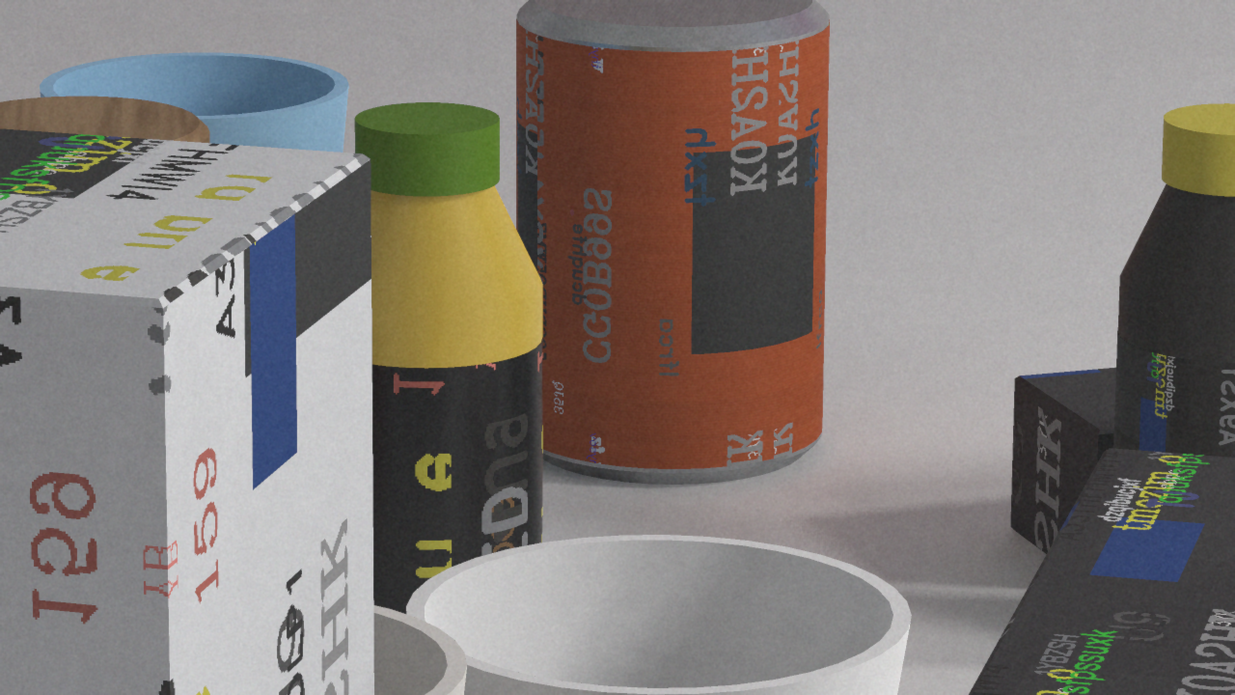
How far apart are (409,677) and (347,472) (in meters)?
0.180

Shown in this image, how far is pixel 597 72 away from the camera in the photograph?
3.871ft

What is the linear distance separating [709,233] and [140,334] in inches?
25.09

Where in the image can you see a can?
(675, 231)

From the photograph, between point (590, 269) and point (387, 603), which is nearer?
point (387, 603)

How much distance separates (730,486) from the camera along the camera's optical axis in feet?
3.951

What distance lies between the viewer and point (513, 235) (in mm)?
1060

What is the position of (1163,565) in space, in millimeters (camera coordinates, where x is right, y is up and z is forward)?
(62, -25, 585)

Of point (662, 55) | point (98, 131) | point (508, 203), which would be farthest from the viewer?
point (508, 203)

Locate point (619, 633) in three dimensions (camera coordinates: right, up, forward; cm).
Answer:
(0.0, -5.0, 88.7)

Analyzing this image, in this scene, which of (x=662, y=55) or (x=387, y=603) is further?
(x=662, y=55)

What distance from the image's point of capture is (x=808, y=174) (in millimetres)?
1200

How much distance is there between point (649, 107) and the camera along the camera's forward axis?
46.37 inches

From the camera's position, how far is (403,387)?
3.440 feet

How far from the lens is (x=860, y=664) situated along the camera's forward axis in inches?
32.39

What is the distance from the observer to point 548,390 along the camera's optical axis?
1.210 m

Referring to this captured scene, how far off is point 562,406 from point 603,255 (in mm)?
40

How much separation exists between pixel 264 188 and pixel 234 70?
1.807 feet
